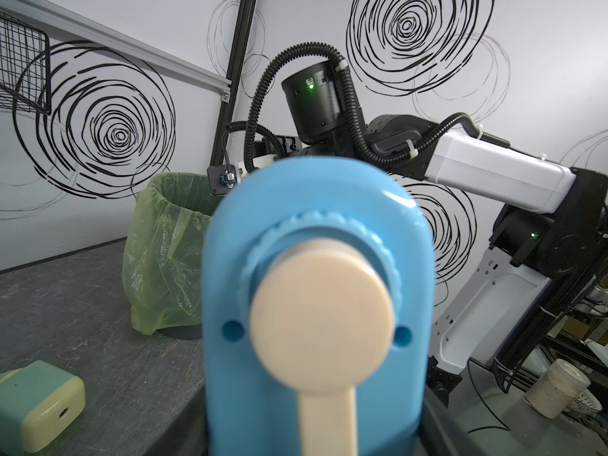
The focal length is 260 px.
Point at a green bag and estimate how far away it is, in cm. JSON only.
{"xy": [154, 276], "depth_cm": 35.5}
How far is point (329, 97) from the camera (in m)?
0.257
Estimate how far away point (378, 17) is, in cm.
63.5
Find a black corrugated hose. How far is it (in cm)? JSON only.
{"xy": [390, 162], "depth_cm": 27.2}
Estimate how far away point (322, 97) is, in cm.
25.6
